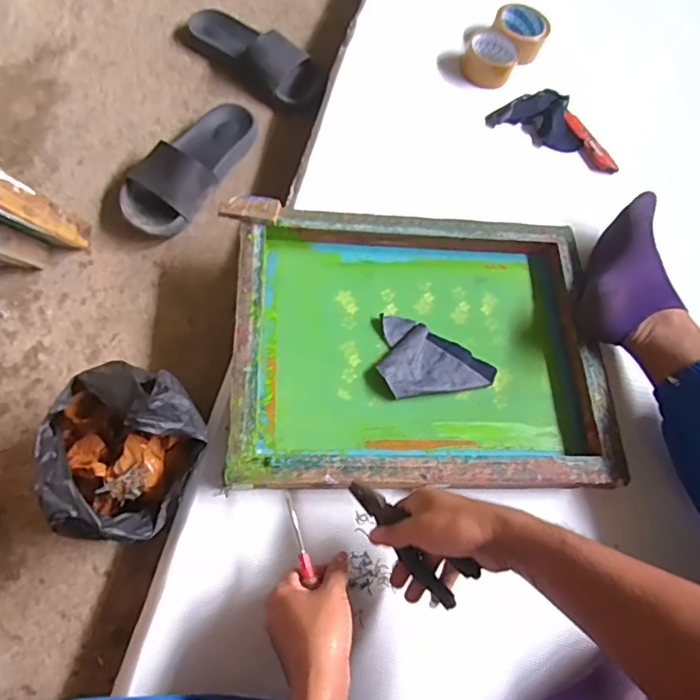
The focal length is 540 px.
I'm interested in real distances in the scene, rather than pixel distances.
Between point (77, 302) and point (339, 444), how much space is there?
415 millimetres

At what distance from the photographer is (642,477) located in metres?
0.67

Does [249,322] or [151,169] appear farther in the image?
[151,169]

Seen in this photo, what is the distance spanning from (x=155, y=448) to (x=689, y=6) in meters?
1.35

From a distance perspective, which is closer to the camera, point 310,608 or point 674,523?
point 310,608

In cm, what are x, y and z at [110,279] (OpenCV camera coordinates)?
(-33.5, -9.9, 75.5)

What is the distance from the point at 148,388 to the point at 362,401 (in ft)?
0.80

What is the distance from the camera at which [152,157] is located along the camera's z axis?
76.8 cm

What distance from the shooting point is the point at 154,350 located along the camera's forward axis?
71.9 centimetres

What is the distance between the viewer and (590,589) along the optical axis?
403 mm

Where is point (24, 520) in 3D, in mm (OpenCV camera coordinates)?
(-376, 197, 624)

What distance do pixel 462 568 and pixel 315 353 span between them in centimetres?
30.4

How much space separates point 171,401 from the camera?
52.8 cm

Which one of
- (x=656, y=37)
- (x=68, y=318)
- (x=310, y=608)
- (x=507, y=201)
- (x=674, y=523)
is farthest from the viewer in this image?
(x=656, y=37)

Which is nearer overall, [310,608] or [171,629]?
[310,608]

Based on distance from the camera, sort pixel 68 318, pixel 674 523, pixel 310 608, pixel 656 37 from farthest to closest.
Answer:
pixel 656 37
pixel 68 318
pixel 674 523
pixel 310 608

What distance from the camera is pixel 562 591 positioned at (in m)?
0.42

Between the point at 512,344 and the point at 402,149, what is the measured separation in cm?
38.0

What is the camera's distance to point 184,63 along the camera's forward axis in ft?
2.94

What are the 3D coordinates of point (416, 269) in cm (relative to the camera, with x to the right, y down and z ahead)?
(9.1, -11.0, 73.9)

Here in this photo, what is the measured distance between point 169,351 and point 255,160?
0.34 metres

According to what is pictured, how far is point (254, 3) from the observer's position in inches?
38.15

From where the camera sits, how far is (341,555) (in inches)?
21.31
